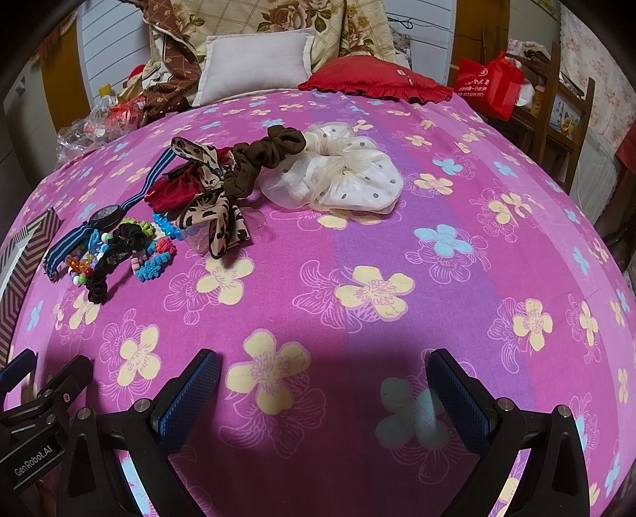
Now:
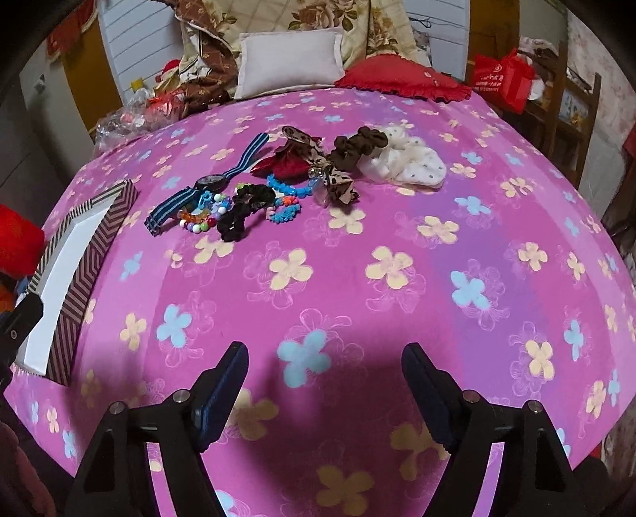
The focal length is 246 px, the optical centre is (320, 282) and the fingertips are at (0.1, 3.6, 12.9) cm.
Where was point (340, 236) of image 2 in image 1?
[205, 307]
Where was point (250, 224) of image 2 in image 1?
[116, 282]
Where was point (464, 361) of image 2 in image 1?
out of view
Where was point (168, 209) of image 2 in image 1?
[59, 253]
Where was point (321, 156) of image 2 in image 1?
[215, 174]
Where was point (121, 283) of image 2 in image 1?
[27, 335]
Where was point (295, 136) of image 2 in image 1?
[187, 150]
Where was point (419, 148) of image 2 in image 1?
[366, 152]
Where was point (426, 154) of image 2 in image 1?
[374, 161]
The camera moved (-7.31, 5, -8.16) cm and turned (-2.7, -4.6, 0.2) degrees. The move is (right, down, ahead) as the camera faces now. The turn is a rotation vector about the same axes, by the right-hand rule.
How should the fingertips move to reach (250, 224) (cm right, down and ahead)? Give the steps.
In image 1: (116, 282)
Lens distortion: too large to triangulate
Depth by eye: about 23.7 cm
Right of the camera: about -7.1 cm
Down from the camera: about -5.8 cm
Offset = (right, down, depth) - fingertips = (-7.1, -5.8, 23.7) - (0.1, 3.6, 12.9) = (-7.2, -9.4, 10.8) cm
Between the fingers? no
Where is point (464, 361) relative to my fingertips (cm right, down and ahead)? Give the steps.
In image 1: out of view, so can't triangulate
Depth by eye: about 14.7 cm
Right of the camera: about 10.3 cm
Down from the camera: about 5.7 cm
Offset = (right, down, depth) - fingertips = (10.3, 5.7, 14.7) - (0.1, 3.6, 12.9) = (10.2, 2.1, 1.8) cm
Between the fingers? no
